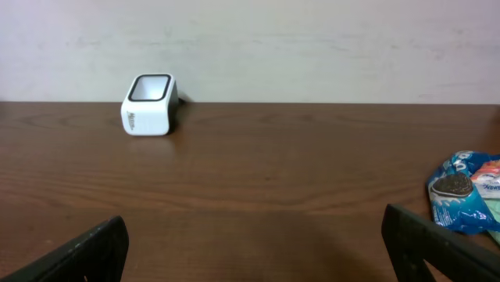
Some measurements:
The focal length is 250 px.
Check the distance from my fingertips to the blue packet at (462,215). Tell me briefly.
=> 304 mm.
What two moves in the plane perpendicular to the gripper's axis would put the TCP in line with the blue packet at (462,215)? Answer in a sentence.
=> Shift 237 mm to the right and 120 mm down.
